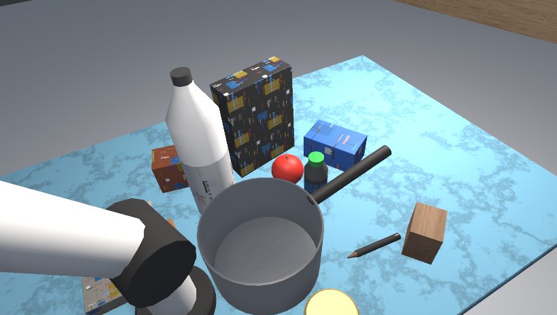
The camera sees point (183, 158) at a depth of 56.7 cm.
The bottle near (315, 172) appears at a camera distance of 63.9 cm.
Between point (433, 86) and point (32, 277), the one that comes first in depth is point (32, 277).
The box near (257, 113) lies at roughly 67.8 cm from the camera.
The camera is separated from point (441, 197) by 68.3 cm.
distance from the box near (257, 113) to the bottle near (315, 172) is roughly 16.9 cm
